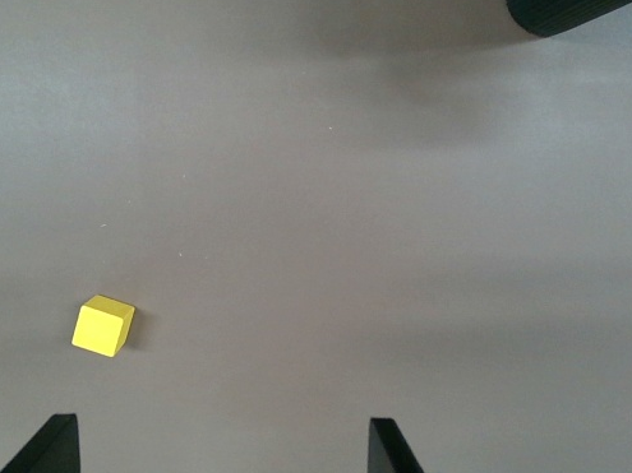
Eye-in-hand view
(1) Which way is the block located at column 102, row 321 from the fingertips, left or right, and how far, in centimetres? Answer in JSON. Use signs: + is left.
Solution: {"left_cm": 16.2}
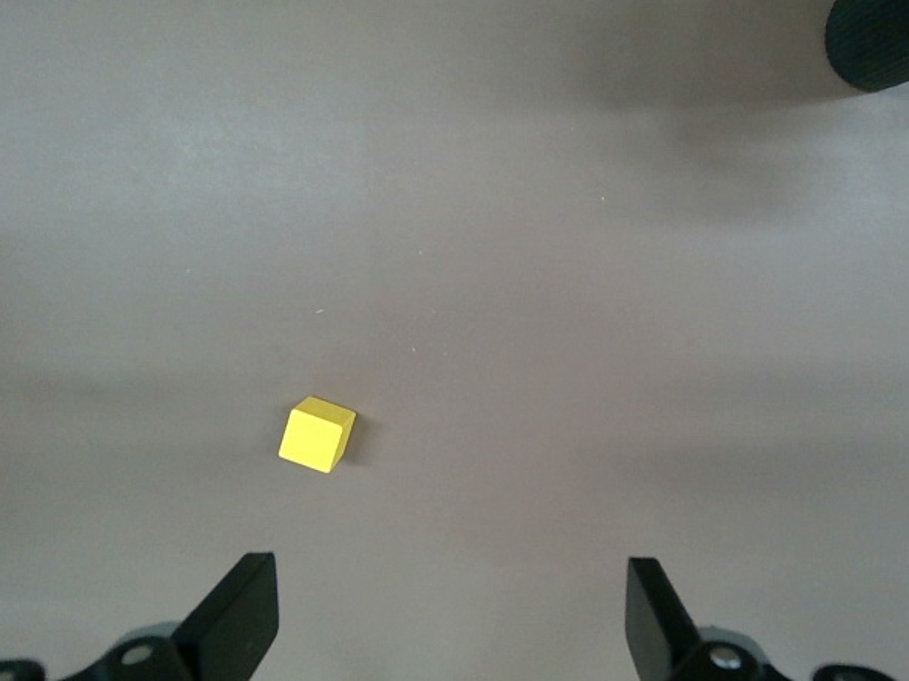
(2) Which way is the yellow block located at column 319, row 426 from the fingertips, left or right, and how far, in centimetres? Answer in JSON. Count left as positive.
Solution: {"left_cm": 14.6}
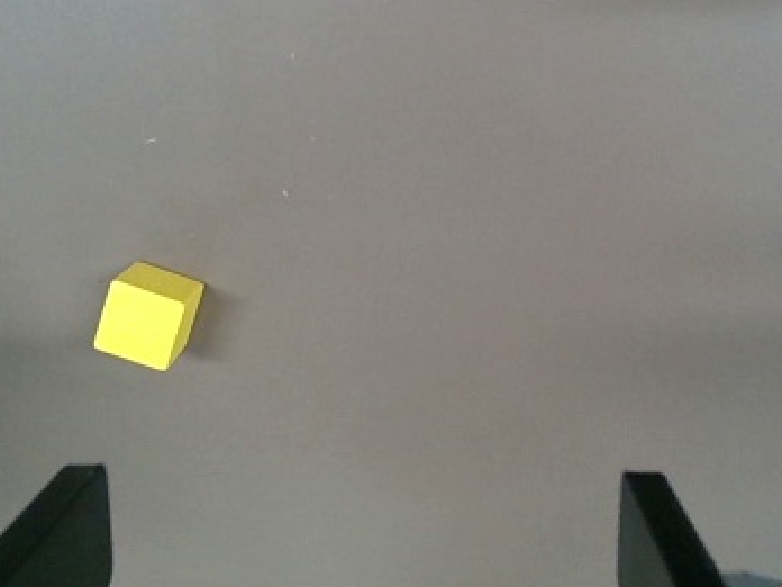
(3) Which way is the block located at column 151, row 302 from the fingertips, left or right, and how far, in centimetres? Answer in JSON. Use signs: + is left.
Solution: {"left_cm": 16.3}
